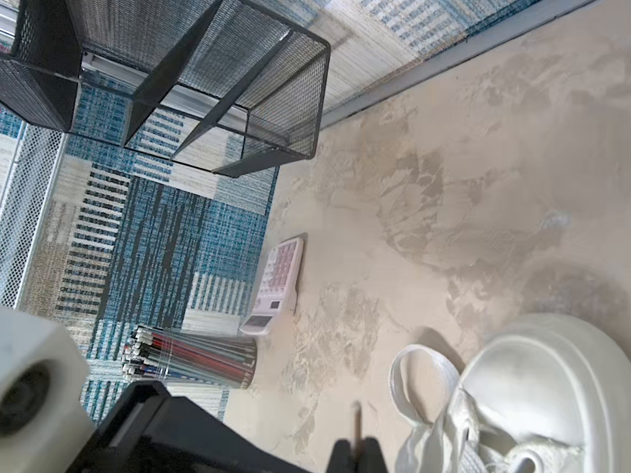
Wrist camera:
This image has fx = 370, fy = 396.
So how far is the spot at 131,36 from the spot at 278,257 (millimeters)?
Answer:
approximately 375 mm
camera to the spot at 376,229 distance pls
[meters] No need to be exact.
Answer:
approximately 0.40 m
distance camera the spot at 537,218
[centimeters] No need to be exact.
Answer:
approximately 24 cm
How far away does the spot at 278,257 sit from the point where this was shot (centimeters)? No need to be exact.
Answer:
approximately 60 cm
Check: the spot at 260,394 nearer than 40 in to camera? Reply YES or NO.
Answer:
YES
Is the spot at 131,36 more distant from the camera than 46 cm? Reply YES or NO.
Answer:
YES
